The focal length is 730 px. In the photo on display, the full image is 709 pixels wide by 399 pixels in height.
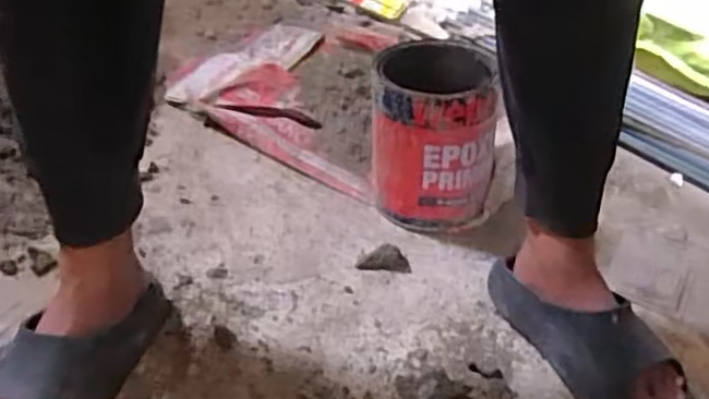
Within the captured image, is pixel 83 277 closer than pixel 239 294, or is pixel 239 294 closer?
pixel 83 277

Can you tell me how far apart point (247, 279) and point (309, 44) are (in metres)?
0.619

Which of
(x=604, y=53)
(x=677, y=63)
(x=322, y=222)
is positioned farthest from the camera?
(x=677, y=63)

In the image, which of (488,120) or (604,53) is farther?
(488,120)

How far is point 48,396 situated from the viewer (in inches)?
24.82

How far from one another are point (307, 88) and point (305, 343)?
0.556 meters

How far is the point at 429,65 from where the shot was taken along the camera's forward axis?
937mm

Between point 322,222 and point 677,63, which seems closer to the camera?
point 322,222

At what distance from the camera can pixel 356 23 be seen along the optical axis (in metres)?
1.422

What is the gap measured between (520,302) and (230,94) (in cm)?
57.8

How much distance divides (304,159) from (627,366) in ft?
1.768

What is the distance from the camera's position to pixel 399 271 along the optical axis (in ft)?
2.917

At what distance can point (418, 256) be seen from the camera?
2.997ft

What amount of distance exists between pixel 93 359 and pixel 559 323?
46.5 cm

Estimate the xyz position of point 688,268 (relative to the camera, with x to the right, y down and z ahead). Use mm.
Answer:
(432, 89, 938)

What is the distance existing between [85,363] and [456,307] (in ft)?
1.347

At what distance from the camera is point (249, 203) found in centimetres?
98.1

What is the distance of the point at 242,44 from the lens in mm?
1347

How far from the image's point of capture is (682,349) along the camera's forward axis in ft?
2.695

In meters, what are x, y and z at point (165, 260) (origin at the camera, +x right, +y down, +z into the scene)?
(-0.230, 0.073, 0.881)

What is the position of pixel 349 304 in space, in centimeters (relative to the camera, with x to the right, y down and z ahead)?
(-0.6, 12.2, 84.4)

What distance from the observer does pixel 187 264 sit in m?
0.878

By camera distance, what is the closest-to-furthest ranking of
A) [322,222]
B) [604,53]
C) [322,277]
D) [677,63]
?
[604,53], [322,277], [322,222], [677,63]
